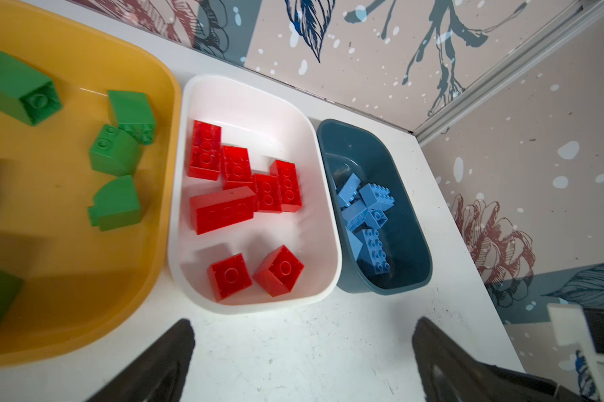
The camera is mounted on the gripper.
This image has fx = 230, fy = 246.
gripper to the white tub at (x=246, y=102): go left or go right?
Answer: Easy: left.
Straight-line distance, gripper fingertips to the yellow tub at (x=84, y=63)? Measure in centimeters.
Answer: 30.1 cm away.
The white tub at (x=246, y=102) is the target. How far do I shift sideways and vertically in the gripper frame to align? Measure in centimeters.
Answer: It's 6.9 cm to the left and 5.8 cm up in the gripper's frame.
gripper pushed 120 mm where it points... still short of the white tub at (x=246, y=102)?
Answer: yes
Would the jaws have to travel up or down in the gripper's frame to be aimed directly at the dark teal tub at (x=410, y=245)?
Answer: You'd move down.
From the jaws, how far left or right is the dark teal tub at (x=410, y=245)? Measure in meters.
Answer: About 0.173 m to the right, I think.
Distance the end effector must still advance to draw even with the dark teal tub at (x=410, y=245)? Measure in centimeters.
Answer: About 22.4 cm, forward only.
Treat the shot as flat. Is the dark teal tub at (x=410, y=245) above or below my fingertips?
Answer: In the shot, the dark teal tub at (x=410, y=245) is above the fingertips.
